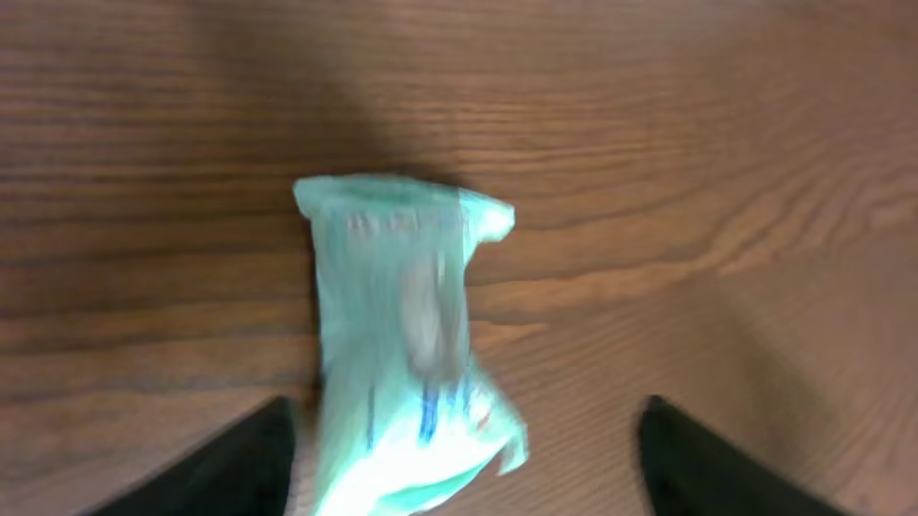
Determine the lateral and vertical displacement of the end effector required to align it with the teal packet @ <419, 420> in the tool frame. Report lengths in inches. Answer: 0.5 inches to the left and 1.7 inches down.
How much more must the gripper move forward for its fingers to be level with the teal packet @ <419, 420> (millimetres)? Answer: 43 millimetres.
